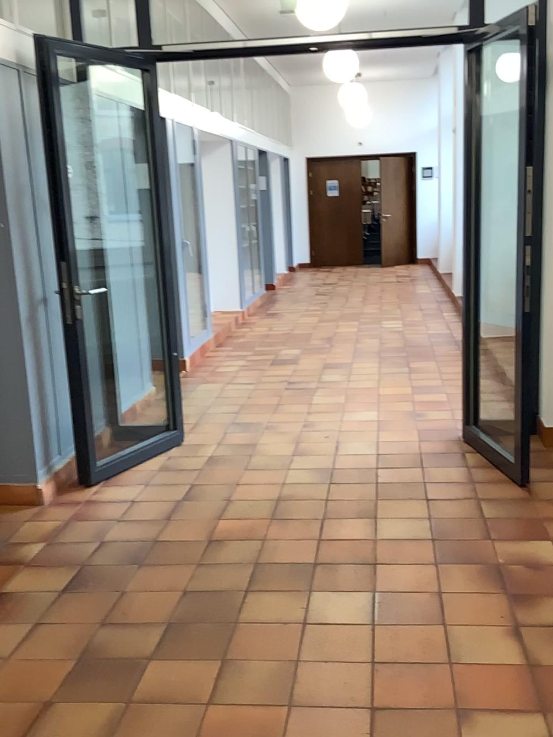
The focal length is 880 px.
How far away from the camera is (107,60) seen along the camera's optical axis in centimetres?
473

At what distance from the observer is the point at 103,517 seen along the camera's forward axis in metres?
4.22

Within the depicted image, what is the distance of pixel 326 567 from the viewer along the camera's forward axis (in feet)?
11.7

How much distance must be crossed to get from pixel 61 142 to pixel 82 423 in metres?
1.48

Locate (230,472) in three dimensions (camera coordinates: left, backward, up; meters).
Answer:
(0.25, -4.79, -0.57)

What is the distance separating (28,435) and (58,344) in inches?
19.9

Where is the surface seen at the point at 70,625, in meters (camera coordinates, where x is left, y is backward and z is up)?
(0.74, -3.17, -0.92)

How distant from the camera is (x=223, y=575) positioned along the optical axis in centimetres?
352

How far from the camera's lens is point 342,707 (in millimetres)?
2585

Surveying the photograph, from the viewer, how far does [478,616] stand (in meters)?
3.08

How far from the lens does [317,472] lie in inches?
185

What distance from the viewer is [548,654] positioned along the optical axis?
281 cm

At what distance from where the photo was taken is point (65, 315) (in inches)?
182

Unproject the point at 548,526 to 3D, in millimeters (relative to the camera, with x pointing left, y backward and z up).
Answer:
(-1206, -3846, -699)
